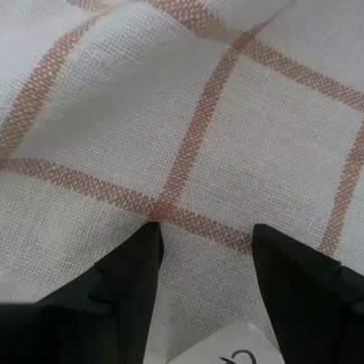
**Question:** In the wrist view, how should the gripper be shifted to sit in line with the small white tag at pixel [242, 348]?
**Answer:** 1.1 cm right, then 3.2 cm down.

**Question:** Along the viewing direction, how far away is the small white tag at pixel [242, 348]?
**Answer:** About 10.8 cm.

